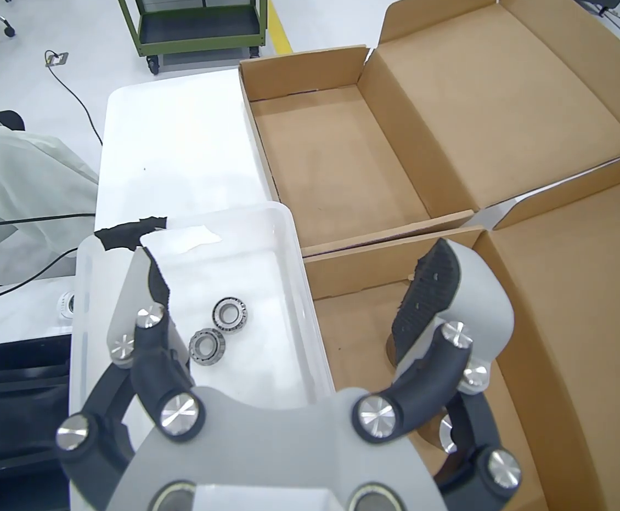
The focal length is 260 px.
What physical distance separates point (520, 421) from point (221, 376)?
0.32 metres

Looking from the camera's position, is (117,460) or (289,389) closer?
(117,460)

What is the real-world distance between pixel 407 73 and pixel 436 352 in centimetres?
42.0

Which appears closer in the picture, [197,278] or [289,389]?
[289,389]

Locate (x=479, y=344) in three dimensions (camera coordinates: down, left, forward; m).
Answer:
(0.027, -0.052, 0.083)

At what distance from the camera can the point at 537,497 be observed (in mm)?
260

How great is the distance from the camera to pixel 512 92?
32.0 centimetres

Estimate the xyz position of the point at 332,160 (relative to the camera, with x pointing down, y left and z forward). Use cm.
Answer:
(-13.9, -3.1, 38.2)

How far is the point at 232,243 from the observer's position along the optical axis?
29.5 cm

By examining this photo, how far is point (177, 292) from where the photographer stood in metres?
0.30

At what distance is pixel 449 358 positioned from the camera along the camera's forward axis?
0.248 ft

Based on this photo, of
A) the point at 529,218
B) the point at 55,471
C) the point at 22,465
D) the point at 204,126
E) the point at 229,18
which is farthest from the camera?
the point at 229,18

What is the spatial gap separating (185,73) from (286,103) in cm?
126.4

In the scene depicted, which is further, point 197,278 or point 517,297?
point 197,278

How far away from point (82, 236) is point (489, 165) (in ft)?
2.46

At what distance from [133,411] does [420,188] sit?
1.411 ft

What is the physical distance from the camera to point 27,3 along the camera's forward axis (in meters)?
1.40

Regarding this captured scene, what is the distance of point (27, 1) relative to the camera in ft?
4.60

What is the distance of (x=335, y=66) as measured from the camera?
0.40 metres

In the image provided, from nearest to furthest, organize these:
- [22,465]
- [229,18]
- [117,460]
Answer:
1. [117,460]
2. [22,465]
3. [229,18]

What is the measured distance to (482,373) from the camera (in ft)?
0.27

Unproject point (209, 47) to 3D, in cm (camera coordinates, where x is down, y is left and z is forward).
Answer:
(-105.6, 50.9, 119.3)

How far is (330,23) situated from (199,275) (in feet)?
6.22
